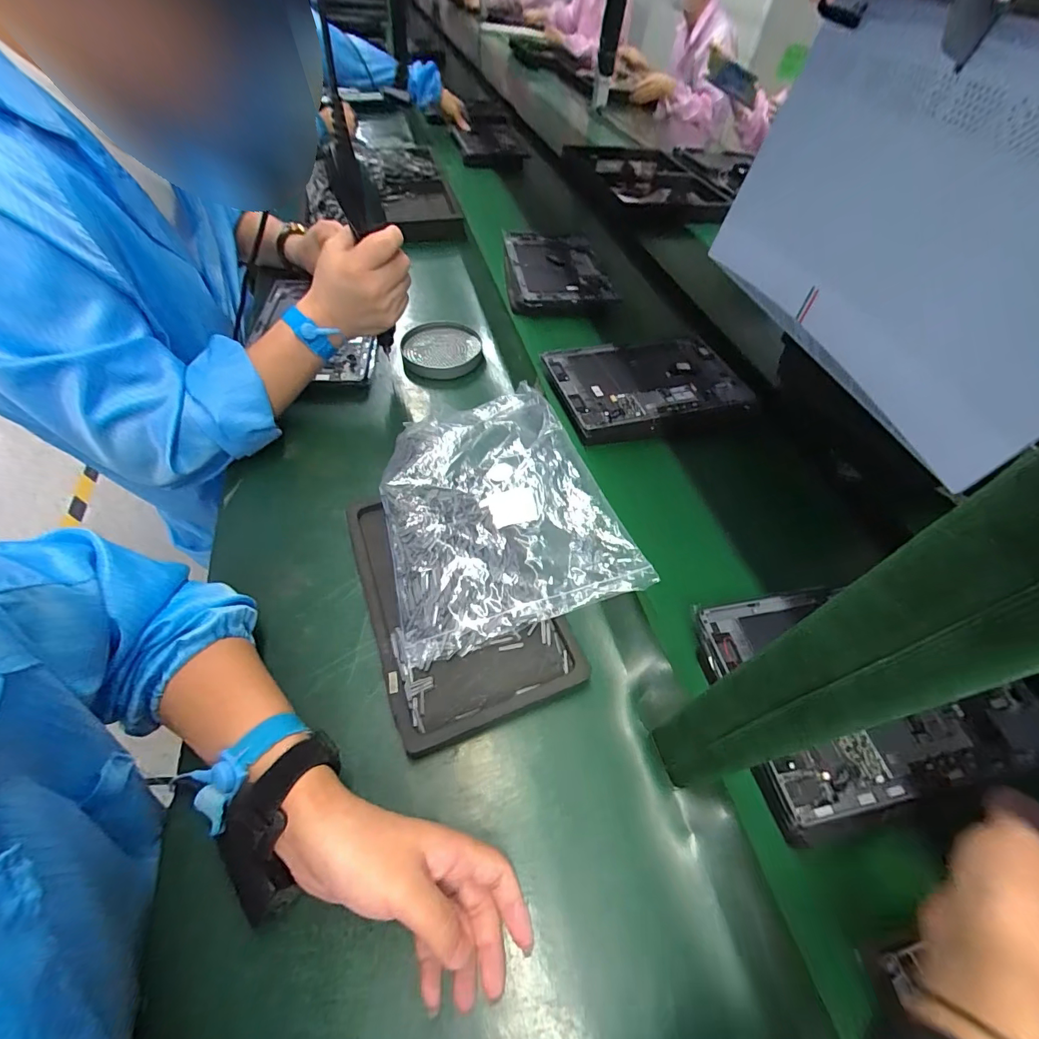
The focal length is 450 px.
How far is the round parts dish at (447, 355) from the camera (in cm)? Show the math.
Edges: (400, 350), (483, 350)
Actual size ≈ 11.9 cm
Size in pixels = 483 - 400 = 83 px
Distance = focal length × actual size / size in pixels = 450 × 11.9 / 83 = 64.5 cm
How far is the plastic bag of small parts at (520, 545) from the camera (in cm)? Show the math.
Edges: (401, 656), (652, 564)
Actual size ≈ 27.8 cm
Size in pixels = √((652 - 401)² + (656 - 564)²) = 267 px
Distance = focal length × actual size / size in pixels = 450 × 27.8 / 267 = 46.9 cm
